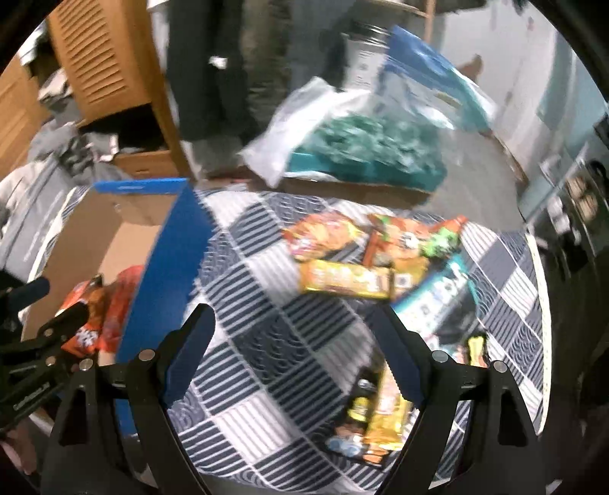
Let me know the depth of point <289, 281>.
11.7 inches
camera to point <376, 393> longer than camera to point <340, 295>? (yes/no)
no
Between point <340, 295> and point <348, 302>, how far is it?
1.0 inches
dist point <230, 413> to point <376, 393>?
6.5 inches
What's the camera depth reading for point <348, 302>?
11.5 inches
